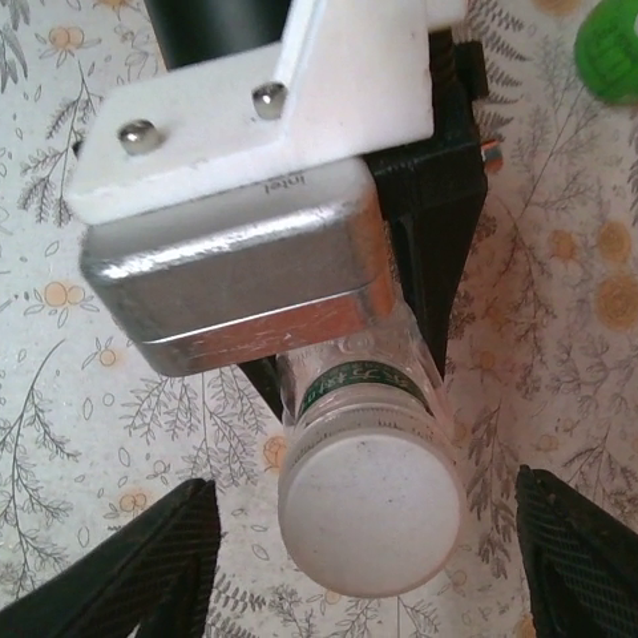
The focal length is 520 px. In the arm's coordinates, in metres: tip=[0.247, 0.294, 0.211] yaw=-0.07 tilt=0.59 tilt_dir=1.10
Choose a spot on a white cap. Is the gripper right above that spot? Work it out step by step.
White cap: at (371, 504)
Spot straight below the gripper: (362, 491)
Error right in the image ≈ 0.002 m
Error up in the image ≈ -0.003 m
Image right, in the arm's axes = (cos(yaw), sin(yaw)) = (cos(-0.07), sin(-0.07)) = (0.998, -0.070)
Image up, in the arm's axes = (-sin(yaw), cos(yaw)) = (0.070, 0.998)
Move = error right × image right + error up × image up = 0.002 × (0.998, -0.070) + (-0.003) × (0.070, 0.998) = (0.002, -0.003) m
Goal = tip + move = (0.247, 0.294) + (0.002, -0.003) = (0.249, 0.291) m
Length of the move = √(0.002² + (-0.003)²) = 0.004 m
Lined up (within 0.02 m)? 0.004 < 0.02, so yes
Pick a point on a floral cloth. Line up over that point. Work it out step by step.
Floral cloth: at (625, 258)
Spot straight below the gripper: (362, 491)
Error right in the image ≈ 0.233 m
Error up in the image ≈ 0.090 m
Image right, in the arm's axes = (cos(yaw), sin(yaw)) = (cos(-0.07), sin(-0.07)) = (0.998, -0.070)
Image up, in the arm's axes = (-sin(yaw), cos(yaw)) = (0.070, 0.998)
Move = error right × image right + error up × image up = 0.233 × (0.998, -0.070) + 0.090 × (0.070, 0.998) = (0.239, 0.074) m
Goal = tip + move = (0.247, 0.294) + (0.239, 0.074) = (0.486, 0.368) m
Length of the move = √(0.239² + 0.074²) = 0.250 m
Lined up already (within 0.02 m)? 0.250 ≥ 0.02, so no
